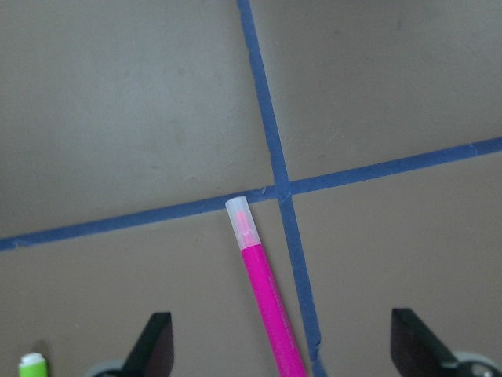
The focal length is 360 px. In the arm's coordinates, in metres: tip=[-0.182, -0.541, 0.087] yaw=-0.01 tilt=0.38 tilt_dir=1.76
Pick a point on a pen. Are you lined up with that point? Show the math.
Pen: at (274, 317)
Spot straight below the gripper: (281, 308)
Offset right in the image ~ -0.005 m
Offset up in the image ~ -0.006 m
Image right, in the arm's axes = (cos(yaw), sin(yaw)) = (cos(-0.01), sin(-0.01)) = (1.000, -0.010)
Image up, in the arm's axes = (-sin(yaw), cos(yaw)) = (0.010, 1.000)
Move = offset right * image right + offset up * image up = -0.005 * (1.000, -0.010) + (-0.006) * (0.010, 1.000) = (-0.005, -0.006) m
New position = tip + move = (-0.182, -0.541) + (-0.005, -0.006) = (-0.187, -0.547) m
Distance to move = sqrt((-0.005)**2 + (-0.006)**2) = 0.008 m
Lined up (within 0.02 m)? 0.008 < 0.02, so yes
